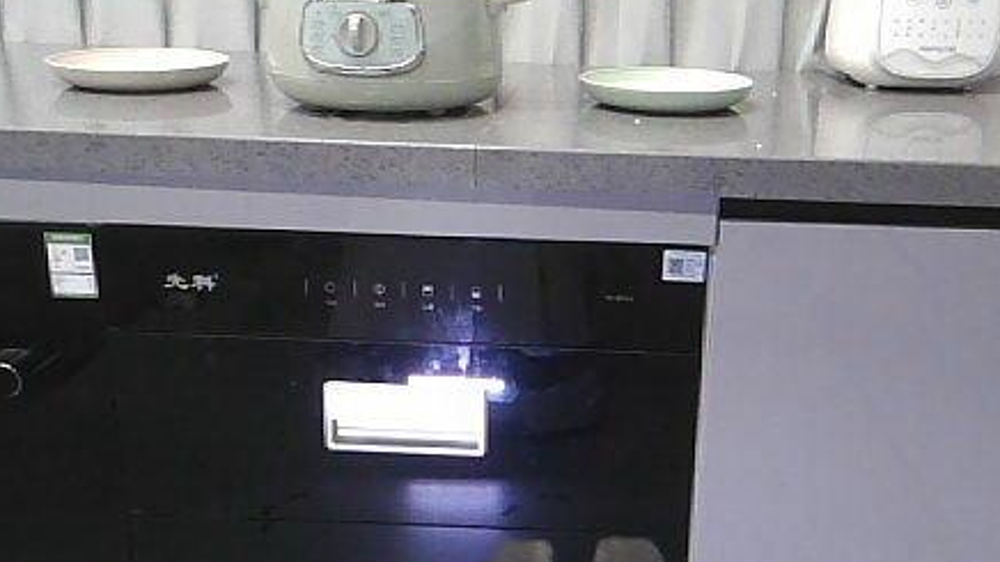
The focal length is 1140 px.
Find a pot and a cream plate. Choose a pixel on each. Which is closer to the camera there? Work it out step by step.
Pot: pixel (352, 42), depth: about 109.1 cm
Cream plate: pixel (627, 88), depth: about 120.2 cm
Depths: 109.1 < 120.2
Closer to the camera: pot
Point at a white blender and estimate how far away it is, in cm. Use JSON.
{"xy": [916, 3], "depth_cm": 137.5}
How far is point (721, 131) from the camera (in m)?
1.147
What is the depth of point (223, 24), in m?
1.637
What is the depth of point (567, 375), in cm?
112.3
